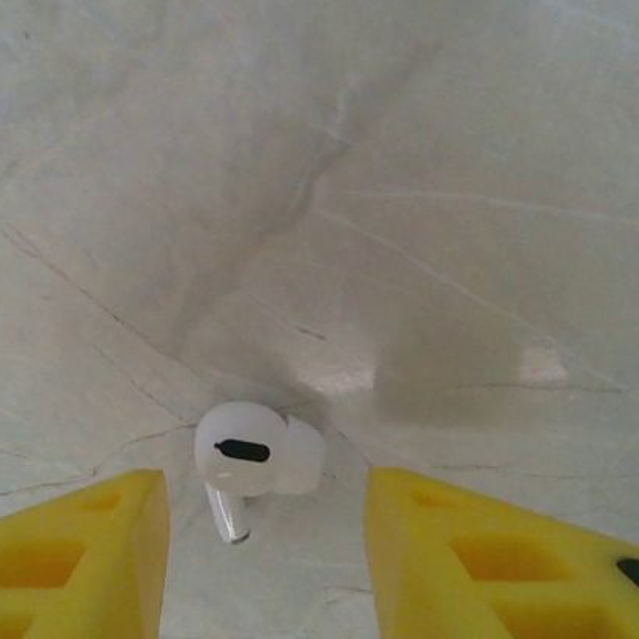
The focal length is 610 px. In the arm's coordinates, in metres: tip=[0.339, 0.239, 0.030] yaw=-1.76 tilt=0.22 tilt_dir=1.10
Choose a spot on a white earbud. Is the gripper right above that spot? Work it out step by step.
White earbud: pixel (253, 453)
Where the gripper would land: (275, 460)
Gap right in the picture: about -0.003 m
Gap up in the picture: about 0.001 m
Picture right, in the arm's axes = (cos(yaw), sin(yaw)) = (cos(-1.76), sin(-1.76)) = (-0.188, -0.982)
Picture up, in the arm's axes = (-sin(yaw), cos(yaw)) = (0.982, -0.188)
Move = gap right * picture right + gap up * picture up = -0.003 * (-0.188, -0.982) + 0.001 * (0.982, -0.188) = (0.002, 0.003) m
New position = tip + move = (0.339, 0.239) + (0.002, 0.003) = (0.341, 0.242) m
Length of the move = sqrt(0.002^2 + 0.003^2) = 0.004 m
Lined up (within 0.02 m)? 0.004 < 0.02, so yes
